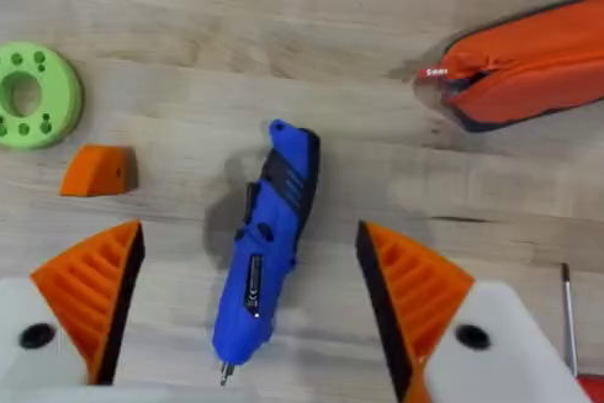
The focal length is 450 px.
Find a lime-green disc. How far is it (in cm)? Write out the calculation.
Position in the image: (17, 61)
Opposite edges: (26, 42), (26, 148)
Size in pixels = 148 - 42 = 106 px
True size: about 8.6 cm
Depth = focal length * true size / size in pixels = 450 * 8.6 / 106 = 36.5 cm
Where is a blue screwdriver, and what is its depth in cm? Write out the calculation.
Position in the image: (281, 195)
Opposite edges: (236, 365), (297, 128)
Size in pixels = sqrt((297 - 236)^2 + (365 - 128)^2) = 245 px
True size: about 19.8 cm
Depth = focal length * true size / size in pixels = 450 * 19.8 / 245 = 36.4 cm
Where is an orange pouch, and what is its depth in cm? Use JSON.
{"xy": [549, 61], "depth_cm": 29.4}
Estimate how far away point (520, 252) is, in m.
0.392
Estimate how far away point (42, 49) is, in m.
0.367
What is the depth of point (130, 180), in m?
0.395
